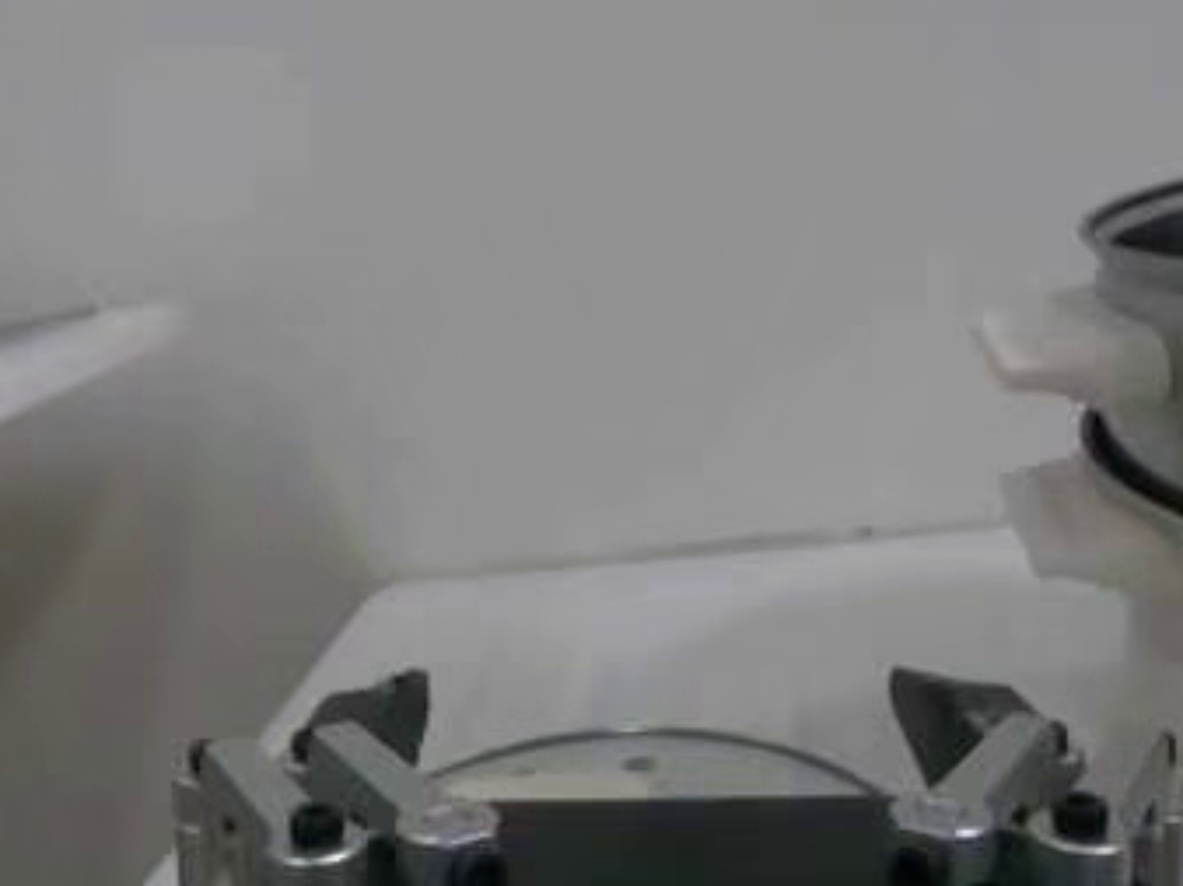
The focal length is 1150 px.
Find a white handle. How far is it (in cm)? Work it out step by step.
Pixel: (1062, 344)
Edges: (981, 346), (1163, 346)
Apparent size = 1163 - 981 = 182 px
Actual size ~ 5.4 cm
Depth = focal length * actual size / apparent size = 1150 * 5.4 / 182 = 34.1 cm
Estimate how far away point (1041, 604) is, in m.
0.60
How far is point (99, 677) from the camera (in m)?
0.83
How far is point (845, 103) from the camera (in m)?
0.65
